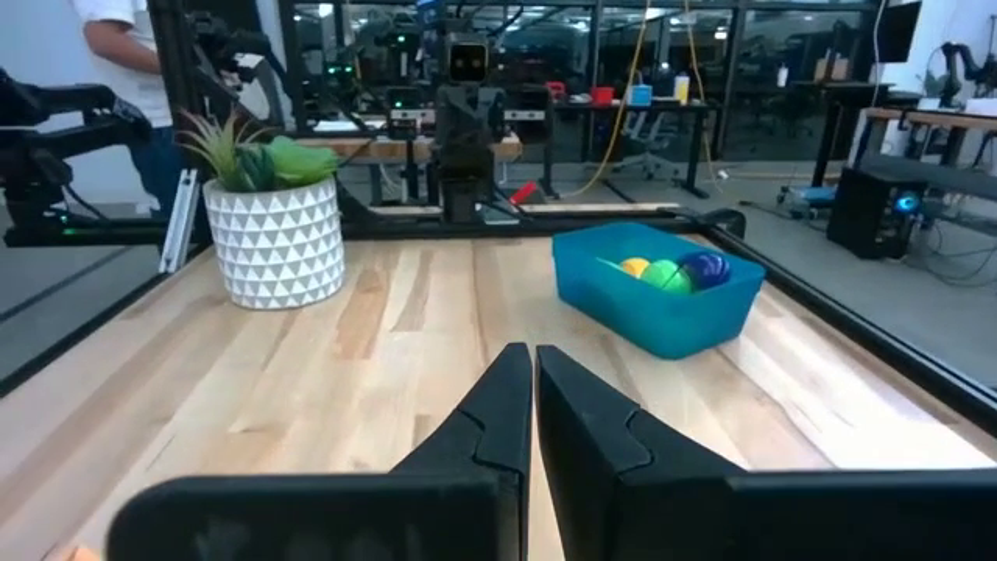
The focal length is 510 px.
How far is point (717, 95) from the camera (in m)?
4.532
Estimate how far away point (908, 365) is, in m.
0.420
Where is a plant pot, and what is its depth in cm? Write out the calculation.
Location: (274, 228)
Opposite edges: (216, 249), (339, 233)
Apparent size = √((339 - 216)² + (249 - 233)²) = 124 px
Physical size ≈ 12.2 cm
Depth = focal length × physical size / apparent size = 510 × 12.2 / 124 = 50.2 cm
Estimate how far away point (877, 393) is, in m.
0.400
